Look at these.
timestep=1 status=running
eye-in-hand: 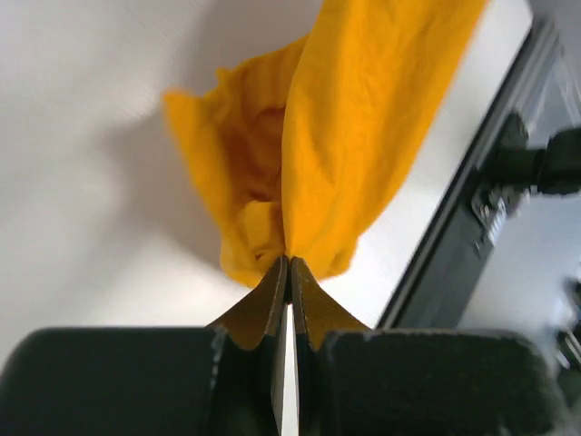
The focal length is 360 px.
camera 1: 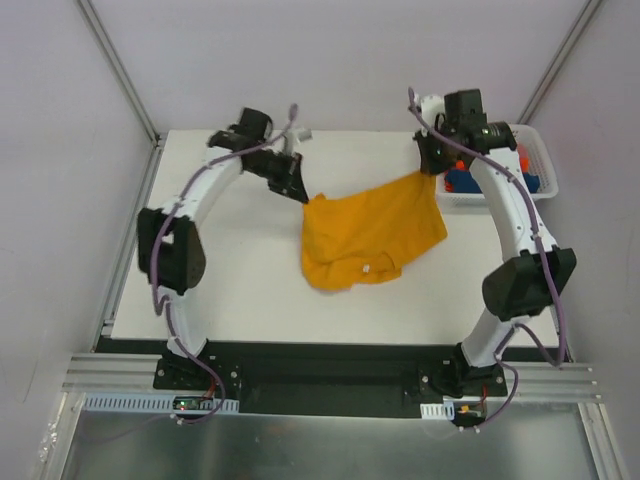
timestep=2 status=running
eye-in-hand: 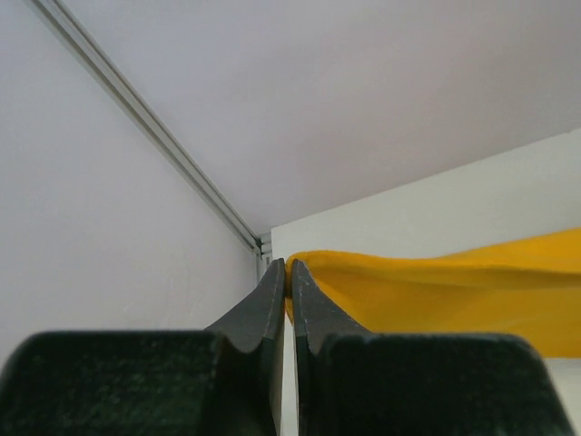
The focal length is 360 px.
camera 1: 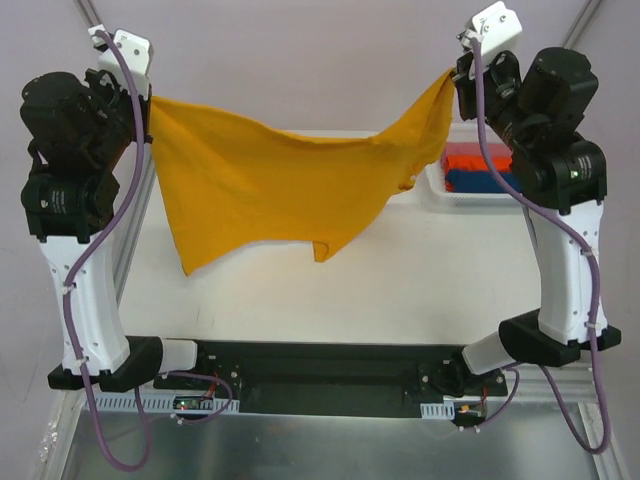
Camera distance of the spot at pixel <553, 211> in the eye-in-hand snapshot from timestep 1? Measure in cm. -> About 71.1 centimetres.
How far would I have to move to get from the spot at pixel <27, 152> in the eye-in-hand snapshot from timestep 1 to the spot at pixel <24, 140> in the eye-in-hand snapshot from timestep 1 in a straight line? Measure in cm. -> About 0.8 centimetres.
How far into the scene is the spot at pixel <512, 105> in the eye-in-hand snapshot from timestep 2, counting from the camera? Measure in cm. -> About 68.1 centimetres.
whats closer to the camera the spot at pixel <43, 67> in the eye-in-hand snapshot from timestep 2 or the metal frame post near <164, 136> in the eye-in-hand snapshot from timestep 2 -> The spot at pixel <43, 67> in the eye-in-hand snapshot from timestep 2.
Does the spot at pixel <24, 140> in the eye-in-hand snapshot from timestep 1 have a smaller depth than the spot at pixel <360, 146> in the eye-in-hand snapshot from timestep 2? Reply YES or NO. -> YES.
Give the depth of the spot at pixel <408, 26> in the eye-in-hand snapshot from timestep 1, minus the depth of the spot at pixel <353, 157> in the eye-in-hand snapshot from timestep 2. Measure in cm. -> -54.2 centimetres.
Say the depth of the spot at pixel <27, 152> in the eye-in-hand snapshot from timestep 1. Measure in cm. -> About 24.4 centimetres.
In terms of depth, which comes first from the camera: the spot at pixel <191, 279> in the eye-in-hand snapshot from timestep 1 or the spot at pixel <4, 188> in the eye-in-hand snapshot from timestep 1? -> The spot at pixel <4, 188> in the eye-in-hand snapshot from timestep 1.
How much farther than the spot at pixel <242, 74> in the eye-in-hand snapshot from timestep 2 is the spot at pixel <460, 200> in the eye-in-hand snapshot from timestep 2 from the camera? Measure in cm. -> About 15.2 centimetres.
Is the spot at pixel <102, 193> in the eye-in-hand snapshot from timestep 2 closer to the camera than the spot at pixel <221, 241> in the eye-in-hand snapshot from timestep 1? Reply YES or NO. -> NO.
